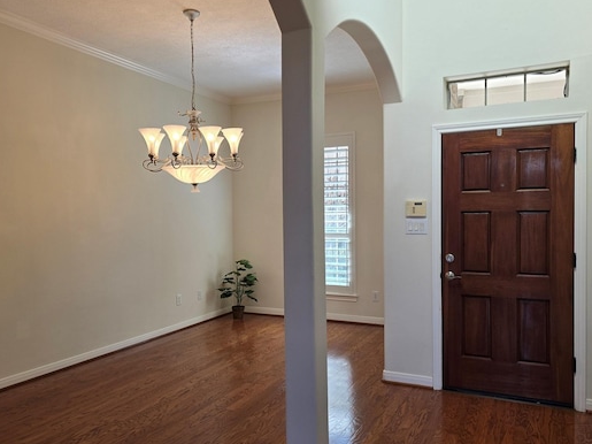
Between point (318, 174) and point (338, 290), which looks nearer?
point (318, 174)

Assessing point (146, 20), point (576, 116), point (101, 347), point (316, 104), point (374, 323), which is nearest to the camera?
point (316, 104)

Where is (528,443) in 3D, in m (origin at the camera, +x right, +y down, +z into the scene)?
(1.35, 1.28, 2.75)

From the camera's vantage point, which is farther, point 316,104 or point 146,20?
point 146,20

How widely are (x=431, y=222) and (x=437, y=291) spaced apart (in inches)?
20.7

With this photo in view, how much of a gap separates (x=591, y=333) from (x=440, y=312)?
98cm

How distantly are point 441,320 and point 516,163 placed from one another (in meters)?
1.26

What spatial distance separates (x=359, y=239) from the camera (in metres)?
6.00

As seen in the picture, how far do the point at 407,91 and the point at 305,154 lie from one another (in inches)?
69.7

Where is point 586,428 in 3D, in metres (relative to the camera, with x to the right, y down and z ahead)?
(1.80, 1.28, 2.94)

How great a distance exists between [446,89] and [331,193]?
2643 millimetres

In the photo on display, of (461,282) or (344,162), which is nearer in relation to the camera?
(461,282)

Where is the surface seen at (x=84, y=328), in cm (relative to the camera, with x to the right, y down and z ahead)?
(-198, 100, 452)

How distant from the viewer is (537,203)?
3333 millimetres

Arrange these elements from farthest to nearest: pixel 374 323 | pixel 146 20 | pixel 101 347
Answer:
pixel 374 323 > pixel 101 347 > pixel 146 20

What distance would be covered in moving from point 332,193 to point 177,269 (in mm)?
2138

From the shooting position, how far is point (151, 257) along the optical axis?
533 cm

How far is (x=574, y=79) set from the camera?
3.22 metres

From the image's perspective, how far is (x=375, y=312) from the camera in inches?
233

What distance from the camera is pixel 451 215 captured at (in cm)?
359

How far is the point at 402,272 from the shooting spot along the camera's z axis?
3.76 m

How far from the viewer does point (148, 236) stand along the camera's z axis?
17.4ft

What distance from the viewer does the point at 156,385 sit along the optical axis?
3.89 m
